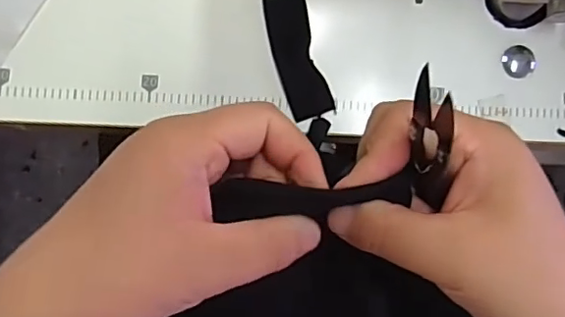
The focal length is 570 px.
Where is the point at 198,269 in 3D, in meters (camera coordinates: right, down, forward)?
(-0.031, 0.041, 0.211)

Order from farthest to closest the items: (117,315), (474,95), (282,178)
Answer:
(474,95), (282,178), (117,315)

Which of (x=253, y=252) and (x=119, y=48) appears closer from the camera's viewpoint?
(x=253, y=252)

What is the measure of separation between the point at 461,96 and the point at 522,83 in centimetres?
4.6

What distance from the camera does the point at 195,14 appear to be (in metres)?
0.403

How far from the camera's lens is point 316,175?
0.742 feet

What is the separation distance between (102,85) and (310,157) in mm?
227

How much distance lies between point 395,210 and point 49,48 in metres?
0.293

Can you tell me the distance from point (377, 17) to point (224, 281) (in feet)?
0.841

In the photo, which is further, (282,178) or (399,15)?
(399,15)

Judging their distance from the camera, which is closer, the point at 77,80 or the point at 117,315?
the point at 117,315

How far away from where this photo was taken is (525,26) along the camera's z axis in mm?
401

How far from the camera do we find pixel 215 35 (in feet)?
1.322

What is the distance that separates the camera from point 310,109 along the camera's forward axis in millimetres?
394

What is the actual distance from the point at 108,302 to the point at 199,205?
4.6cm

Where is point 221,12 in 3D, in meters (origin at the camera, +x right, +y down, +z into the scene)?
(-0.042, -0.102, 0.403)

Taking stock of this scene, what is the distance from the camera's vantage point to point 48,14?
1.335 ft

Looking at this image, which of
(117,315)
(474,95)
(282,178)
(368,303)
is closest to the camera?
(117,315)

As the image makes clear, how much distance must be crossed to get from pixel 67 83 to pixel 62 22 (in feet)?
0.142

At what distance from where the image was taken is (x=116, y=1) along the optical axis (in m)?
0.405

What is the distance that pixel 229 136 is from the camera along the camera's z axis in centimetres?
21.5

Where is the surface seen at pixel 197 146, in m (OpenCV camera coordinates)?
(-0.031, -0.004, 0.213)

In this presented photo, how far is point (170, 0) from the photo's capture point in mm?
404
